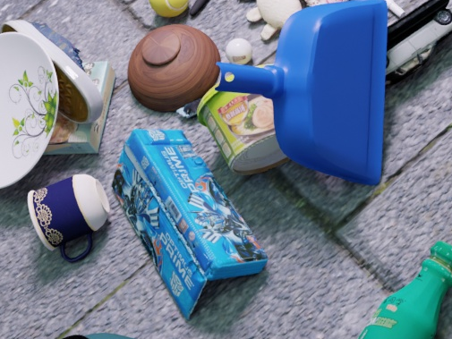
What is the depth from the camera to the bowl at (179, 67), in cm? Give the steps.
Edge pixels: (128, 67), (218, 68)
Actual span across the view ≈ 13.6 cm
Span in the image = √((218 − 128)² + (68 − 67)²) = 90 px
Focal length ≈ 820 px
Distance from the camera = focal length × actual span ÷ span in the image = 820 × 13.6 ÷ 90 = 123.9 cm
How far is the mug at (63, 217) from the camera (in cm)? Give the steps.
Edge pixels: (56, 182), (83, 258)
Actual span across the view ≈ 11.1 cm
Span in the image = √((83 − 56)² + (258 − 182)²) = 81 px
Distance from the camera = focal length × actual span ÷ span in the image = 820 × 11.1 ÷ 81 = 112.4 cm
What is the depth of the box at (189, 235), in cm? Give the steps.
Edge pixels: (133, 129), (227, 279)
Actual span across the view ≈ 23.5 cm
Span in the image = √((227 − 133)² + (279 − 129)²) = 177 px
Distance from the camera = focal length × actual span ÷ span in the image = 820 × 23.5 ÷ 177 = 108.9 cm
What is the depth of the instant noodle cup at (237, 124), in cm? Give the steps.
Edge pixels: (200, 100), (286, 160)
Actual span across the view ≈ 13.9 cm
Span in the image = √((286 − 200)² + (160 − 100)²) = 105 px
Distance from the camera = focal length × actual span ÷ span in the image = 820 × 13.9 ÷ 105 = 108.6 cm
